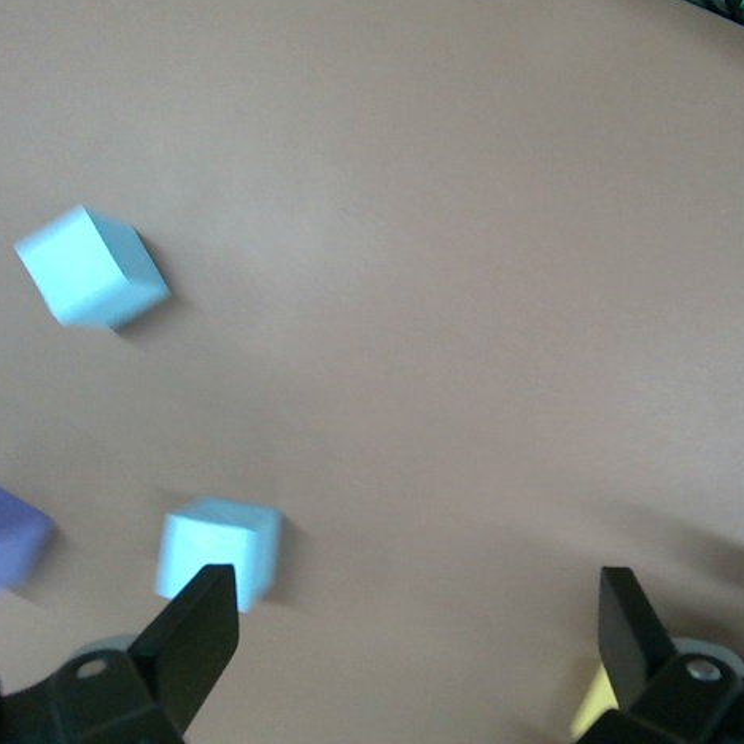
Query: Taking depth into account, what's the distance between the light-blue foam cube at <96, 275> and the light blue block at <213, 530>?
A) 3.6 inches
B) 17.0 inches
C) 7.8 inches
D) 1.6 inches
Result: C
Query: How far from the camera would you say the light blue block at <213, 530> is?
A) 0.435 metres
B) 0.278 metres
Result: A
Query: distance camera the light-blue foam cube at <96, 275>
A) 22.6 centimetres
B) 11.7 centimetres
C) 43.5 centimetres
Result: C
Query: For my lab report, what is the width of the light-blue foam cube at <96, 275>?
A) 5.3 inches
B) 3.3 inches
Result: B
